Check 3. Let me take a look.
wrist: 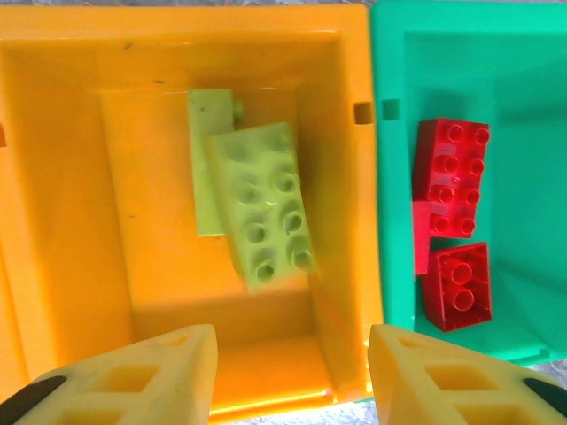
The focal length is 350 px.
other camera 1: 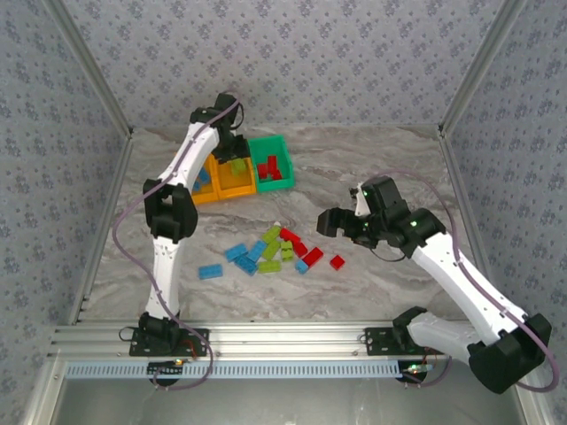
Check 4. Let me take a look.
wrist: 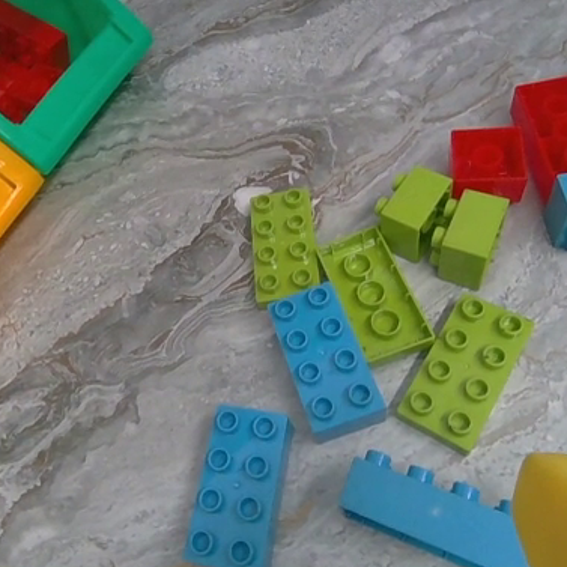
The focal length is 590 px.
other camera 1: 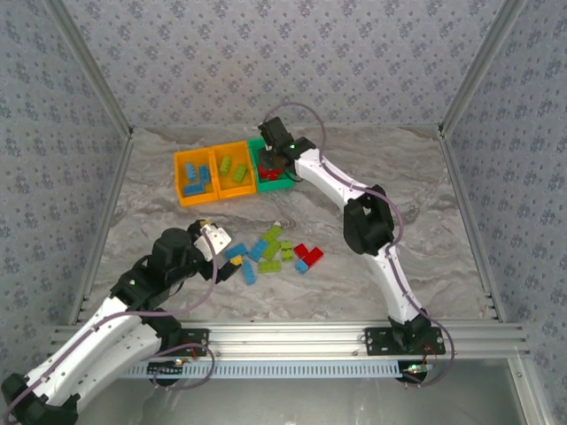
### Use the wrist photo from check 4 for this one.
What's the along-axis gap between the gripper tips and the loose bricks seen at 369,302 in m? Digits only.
0.167

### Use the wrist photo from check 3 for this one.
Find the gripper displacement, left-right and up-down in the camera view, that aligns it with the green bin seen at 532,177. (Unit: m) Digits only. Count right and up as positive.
(0.129, 0.009)

